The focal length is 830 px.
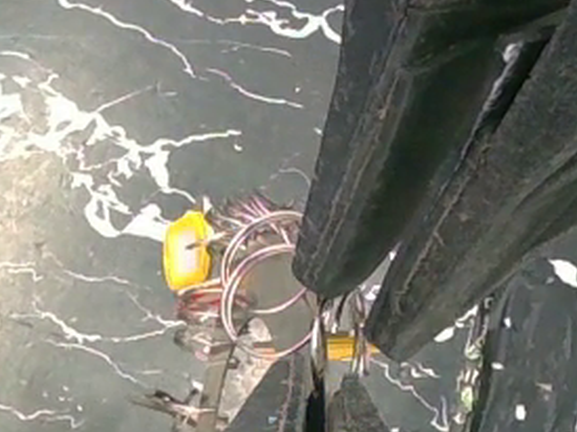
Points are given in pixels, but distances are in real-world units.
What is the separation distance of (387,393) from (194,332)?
0.107 meters

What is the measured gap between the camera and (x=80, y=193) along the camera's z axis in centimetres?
40.6

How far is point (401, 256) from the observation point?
0.126m

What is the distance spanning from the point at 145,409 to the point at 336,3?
248 mm

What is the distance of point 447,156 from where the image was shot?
136mm

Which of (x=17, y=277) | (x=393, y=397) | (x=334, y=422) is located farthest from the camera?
(x=393, y=397)

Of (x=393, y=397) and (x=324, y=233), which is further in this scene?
(x=393, y=397)

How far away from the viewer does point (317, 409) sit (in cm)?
13.5

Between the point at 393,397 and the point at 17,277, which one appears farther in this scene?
the point at 393,397

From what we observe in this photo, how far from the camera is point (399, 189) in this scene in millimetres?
130

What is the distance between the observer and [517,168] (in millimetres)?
105

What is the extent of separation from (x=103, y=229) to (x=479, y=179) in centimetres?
31.8

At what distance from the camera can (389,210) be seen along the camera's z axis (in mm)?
132

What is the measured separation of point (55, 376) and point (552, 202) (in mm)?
306

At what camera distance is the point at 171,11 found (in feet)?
1.456

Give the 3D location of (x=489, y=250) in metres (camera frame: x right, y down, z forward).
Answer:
(0.030, 0.005, 0.121)

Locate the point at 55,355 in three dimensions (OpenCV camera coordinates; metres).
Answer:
(-0.108, 0.065, 0.384)

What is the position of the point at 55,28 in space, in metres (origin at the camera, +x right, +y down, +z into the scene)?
(-0.116, -0.093, 0.423)

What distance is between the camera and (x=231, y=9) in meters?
0.455

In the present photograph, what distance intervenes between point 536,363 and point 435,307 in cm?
36.4

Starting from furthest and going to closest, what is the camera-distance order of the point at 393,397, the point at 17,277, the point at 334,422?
the point at 393,397 > the point at 17,277 > the point at 334,422

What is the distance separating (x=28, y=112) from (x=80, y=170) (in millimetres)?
38
